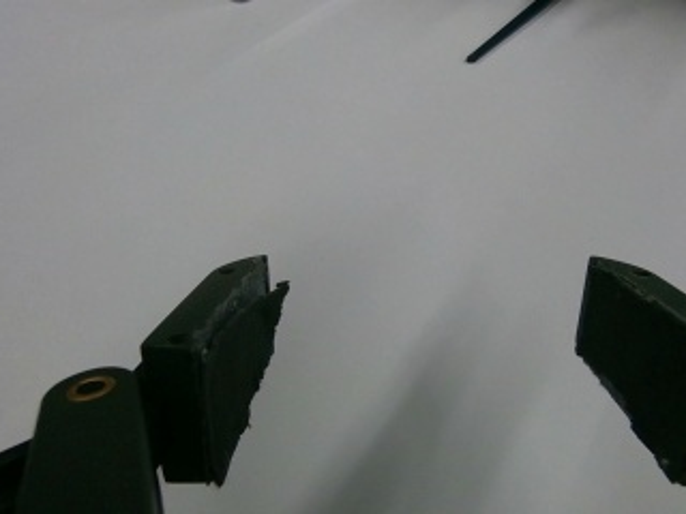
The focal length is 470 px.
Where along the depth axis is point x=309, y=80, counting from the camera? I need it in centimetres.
Looks like 25.8 centimetres.
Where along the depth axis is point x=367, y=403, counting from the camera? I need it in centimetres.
Looks like 16.1 centimetres.
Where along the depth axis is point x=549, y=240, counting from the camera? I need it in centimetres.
Looks like 19.9 centimetres.
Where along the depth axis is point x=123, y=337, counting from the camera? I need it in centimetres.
Looks like 17.6 centimetres.
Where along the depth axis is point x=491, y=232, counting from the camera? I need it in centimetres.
Looks like 20.2 centimetres.
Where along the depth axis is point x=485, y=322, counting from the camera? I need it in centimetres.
Looks like 17.8 centimetres.
